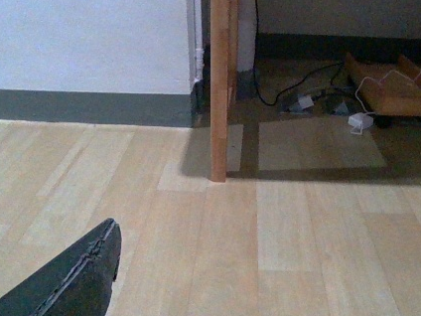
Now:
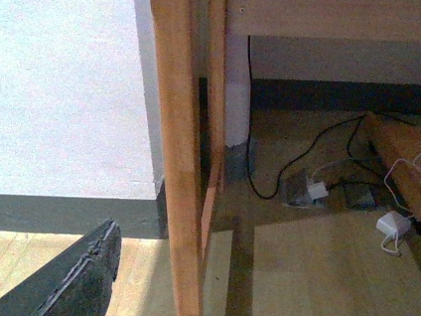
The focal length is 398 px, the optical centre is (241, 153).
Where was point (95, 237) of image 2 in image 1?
on the gripper
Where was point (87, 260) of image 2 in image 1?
on the gripper
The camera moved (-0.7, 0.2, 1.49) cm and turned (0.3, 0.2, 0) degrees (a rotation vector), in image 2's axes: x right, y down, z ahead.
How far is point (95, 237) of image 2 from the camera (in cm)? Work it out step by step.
Match in image 1: it moves with the camera, so can't triangulate
Depth by eye ≈ 9.0 cm
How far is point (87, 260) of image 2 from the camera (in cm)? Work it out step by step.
Match in image 1: it moves with the camera, so can't triangulate
Depth by eye ≈ 8.3 cm
